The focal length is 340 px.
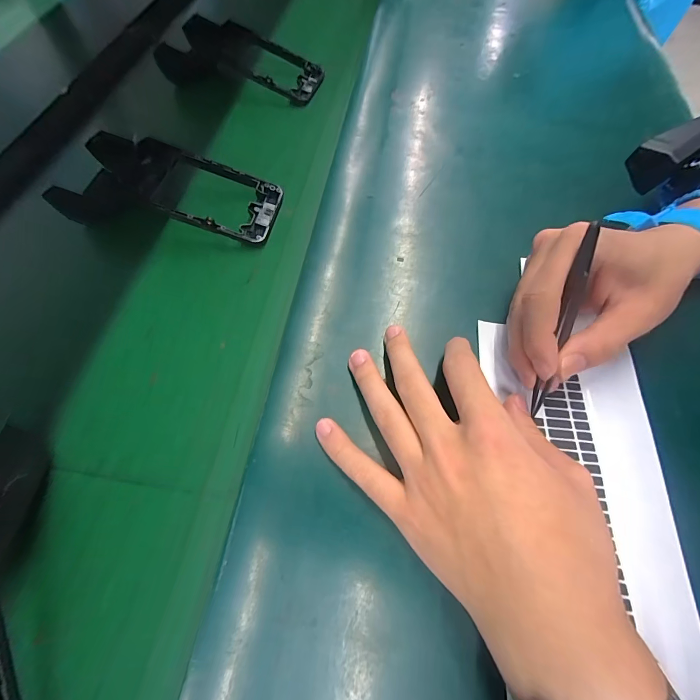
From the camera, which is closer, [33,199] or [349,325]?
[349,325]

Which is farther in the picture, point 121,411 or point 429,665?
point 121,411

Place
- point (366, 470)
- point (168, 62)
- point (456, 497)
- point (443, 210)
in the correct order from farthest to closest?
point (168, 62), point (443, 210), point (366, 470), point (456, 497)

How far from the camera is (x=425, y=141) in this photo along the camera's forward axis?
344 millimetres

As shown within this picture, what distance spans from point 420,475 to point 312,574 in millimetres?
76

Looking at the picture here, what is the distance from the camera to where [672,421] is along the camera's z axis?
0.22 metres

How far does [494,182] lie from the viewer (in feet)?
1.04

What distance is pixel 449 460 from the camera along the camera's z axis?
0.17 m

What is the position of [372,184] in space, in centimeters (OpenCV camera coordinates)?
(2.0, -15.1, 31.4)

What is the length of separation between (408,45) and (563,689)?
1.934ft

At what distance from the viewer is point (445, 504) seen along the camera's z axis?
0.530 feet

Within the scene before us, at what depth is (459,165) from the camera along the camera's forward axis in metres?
0.33

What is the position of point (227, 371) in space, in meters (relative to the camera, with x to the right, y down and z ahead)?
(-0.086, 0.015, 0.242)

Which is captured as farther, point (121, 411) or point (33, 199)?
point (33, 199)

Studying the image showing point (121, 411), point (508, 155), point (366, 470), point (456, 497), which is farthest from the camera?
point (508, 155)

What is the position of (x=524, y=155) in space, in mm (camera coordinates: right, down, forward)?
(174, -193, 342)

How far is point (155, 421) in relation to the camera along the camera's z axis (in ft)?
0.74

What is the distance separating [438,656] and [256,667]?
3.39 inches

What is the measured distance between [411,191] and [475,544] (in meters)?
0.28

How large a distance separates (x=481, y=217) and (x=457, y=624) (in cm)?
28.8

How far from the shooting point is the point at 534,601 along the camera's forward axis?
0.13m

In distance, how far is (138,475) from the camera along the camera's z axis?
0.21 m

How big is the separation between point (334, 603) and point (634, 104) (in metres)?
0.56
